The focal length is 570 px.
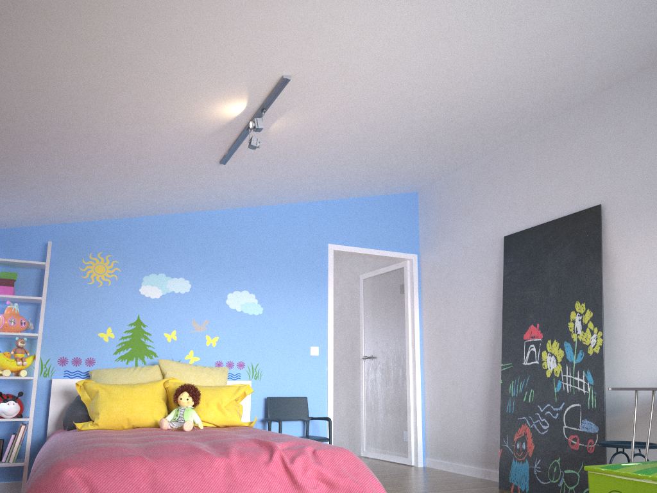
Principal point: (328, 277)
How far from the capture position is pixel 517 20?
8.92 feet

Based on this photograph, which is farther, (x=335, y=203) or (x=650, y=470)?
(x=335, y=203)

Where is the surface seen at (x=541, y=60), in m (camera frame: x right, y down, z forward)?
(1.22, -1.24, 3.26)

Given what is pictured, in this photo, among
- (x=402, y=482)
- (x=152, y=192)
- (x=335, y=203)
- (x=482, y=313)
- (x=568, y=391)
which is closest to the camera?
(x=568, y=391)

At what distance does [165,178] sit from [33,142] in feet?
3.56

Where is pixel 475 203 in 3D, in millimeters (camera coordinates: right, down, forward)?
(1355, -681, 5230)

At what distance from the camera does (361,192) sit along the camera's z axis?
561cm

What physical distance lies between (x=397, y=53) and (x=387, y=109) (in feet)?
2.37

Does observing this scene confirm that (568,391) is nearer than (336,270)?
Yes

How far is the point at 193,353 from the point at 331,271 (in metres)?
1.53

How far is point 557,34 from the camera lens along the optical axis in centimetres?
296

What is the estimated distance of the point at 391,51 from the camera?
2.77 m

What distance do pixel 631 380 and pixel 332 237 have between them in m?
2.90

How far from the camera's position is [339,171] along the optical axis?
4.69 metres

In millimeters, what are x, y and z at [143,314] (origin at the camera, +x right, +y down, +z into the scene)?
(-1523, 305, 4675)

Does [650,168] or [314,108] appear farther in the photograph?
[650,168]

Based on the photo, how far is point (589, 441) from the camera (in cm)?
369

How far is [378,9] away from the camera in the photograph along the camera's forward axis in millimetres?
2373

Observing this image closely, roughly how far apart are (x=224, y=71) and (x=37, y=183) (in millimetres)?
1671

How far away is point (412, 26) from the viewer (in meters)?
2.57

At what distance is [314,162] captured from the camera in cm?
430

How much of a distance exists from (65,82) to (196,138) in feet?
3.21

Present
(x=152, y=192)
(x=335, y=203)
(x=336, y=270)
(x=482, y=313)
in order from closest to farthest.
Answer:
(x=152, y=192) → (x=482, y=313) → (x=335, y=203) → (x=336, y=270)
